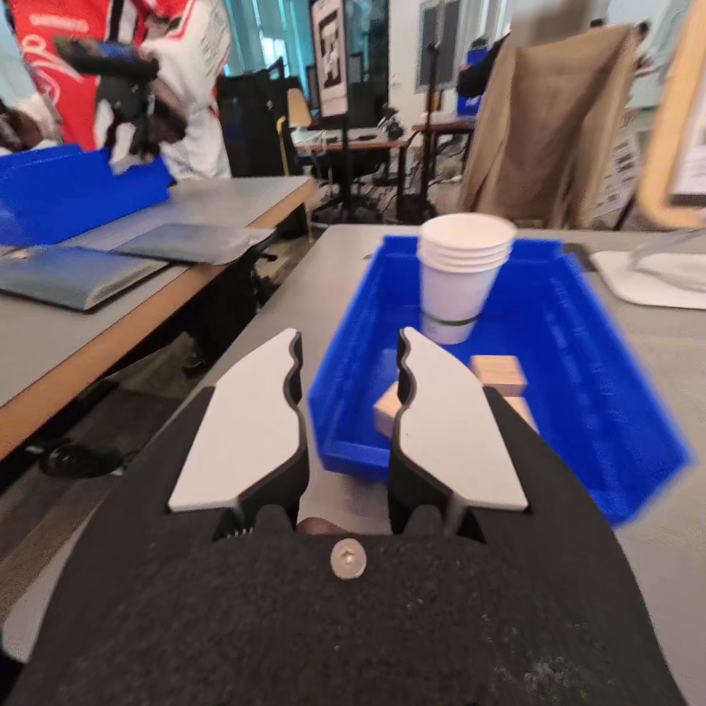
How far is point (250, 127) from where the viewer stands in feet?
4.330

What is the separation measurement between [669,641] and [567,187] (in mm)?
1776

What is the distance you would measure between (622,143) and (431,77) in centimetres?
128.2

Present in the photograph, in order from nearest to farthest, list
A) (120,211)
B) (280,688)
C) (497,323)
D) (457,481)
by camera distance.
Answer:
1. (280,688)
2. (457,481)
3. (497,323)
4. (120,211)

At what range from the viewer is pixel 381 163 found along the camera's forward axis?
2.220 meters

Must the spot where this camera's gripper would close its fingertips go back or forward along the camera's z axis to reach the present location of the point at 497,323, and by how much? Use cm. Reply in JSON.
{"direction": "forward", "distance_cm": 25.8}

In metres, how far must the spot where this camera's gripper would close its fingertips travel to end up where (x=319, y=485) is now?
0.171

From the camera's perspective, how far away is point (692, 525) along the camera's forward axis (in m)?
0.218

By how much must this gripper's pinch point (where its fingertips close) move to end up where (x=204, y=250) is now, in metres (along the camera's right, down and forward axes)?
(-0.179, -0.115, 0.216)

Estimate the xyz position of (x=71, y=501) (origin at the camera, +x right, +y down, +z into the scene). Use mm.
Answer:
(-956, 503, 1006)

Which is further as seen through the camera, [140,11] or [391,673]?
[140,11]

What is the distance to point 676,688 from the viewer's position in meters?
0.040

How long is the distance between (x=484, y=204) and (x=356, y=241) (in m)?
1.165

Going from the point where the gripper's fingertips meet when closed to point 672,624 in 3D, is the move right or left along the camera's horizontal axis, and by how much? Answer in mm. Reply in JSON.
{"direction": "right", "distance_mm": 196}

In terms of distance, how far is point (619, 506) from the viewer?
0.183 metres

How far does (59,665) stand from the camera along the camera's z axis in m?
0.041

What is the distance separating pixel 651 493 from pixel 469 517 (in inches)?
7.48

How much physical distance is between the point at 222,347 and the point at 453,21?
69.84 inches

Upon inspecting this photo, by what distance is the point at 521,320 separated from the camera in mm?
393

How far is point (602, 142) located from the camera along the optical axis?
1228mm

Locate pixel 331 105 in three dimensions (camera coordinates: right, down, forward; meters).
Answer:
(-0.072, -0.813, 0.973)

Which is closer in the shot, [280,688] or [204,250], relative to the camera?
[280,688]

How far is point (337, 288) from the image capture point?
498mm

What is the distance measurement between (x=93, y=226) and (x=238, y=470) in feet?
2.142

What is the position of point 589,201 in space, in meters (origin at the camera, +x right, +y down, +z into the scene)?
(1.096, -0.703, 1.374)

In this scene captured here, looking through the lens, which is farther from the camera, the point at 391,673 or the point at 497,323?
the point at 497,323

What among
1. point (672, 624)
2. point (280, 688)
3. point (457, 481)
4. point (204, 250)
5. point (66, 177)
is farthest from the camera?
point (66, 177)
